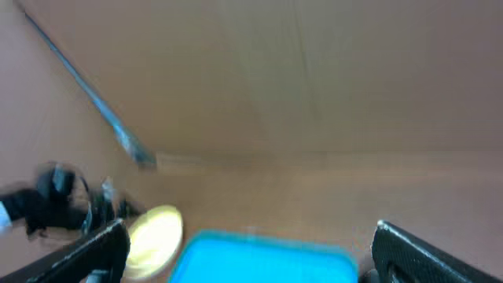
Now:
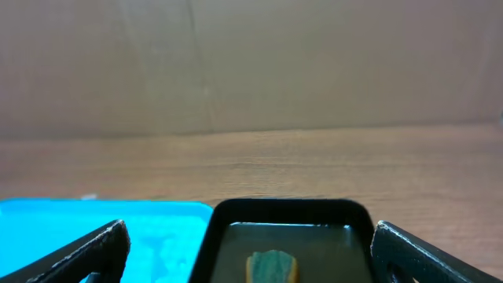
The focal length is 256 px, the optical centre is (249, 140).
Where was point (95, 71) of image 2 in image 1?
[226, 120]
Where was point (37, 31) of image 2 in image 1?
[182, 97]
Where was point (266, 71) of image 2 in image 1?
[380, 113]
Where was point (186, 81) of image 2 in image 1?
[302, 123]
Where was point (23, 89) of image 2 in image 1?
[176, 132]
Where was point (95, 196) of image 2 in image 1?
[252, 232]
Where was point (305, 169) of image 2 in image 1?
[425, 217]
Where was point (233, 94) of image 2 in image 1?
[346, 132]
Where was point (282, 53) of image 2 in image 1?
[398, 97]
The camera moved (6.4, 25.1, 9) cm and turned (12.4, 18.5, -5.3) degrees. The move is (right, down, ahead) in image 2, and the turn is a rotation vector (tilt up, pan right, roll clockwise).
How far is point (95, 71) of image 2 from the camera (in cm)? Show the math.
In image 1: (226, 120)
Lens distortion: small
Without the rotation = (226, 120) rotated by (-12.4, -18.5, 5.3) degrees = (136, 170)
Parallax in y = 170 − 71 = 99 px
Pixels from centre = 170 − 140 = 30 px
Depth = (focal length × move down − pixels from centre × move ahead) ÷ parallax = (256 × 25.1 − 30 × 9) ÷ 99 = (6425.6 − 270) ÷ 99 = 6155.6 ÷ 99 = 62.2 cm
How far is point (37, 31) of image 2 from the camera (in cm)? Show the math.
In image 1: (182, 97)
Lens distortion: small
Without the rotation = (182, 97) rotated by (-12.4, -18.5, 5.3) degrees = (86, 140)
Parallax in y = 140 − 31 = 109 px
Pixels from centre = 140 − 140 = 0 px
Depth = (focal length × move down − pixels from centre × move ahead) ÷ parallax = (256 × 25.1 − 0 × 9) ÷ 109 = (6425.6 − 0) ÷ 109 = 6425.6 ÷ 109 = 59.0 cm
